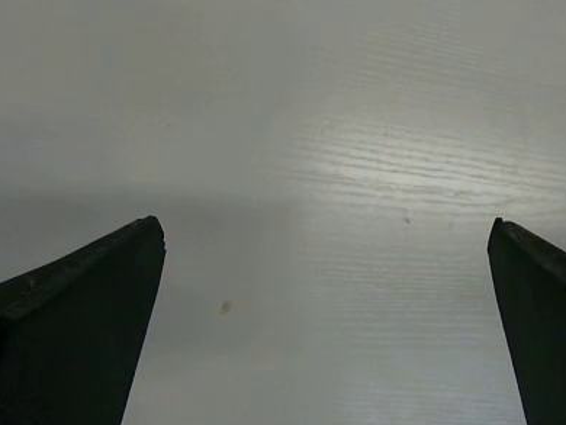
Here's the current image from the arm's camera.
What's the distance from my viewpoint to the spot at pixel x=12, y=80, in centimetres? ~28.4 centimetres
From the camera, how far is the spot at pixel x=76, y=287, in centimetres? ~10.9 centimetres
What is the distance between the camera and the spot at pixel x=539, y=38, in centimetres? ~31.3 centimetres
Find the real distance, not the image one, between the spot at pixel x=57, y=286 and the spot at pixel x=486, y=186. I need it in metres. ~0.264 metres
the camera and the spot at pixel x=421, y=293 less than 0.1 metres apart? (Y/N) N
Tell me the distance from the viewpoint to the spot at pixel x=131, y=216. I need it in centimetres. ~29.5 centimetres
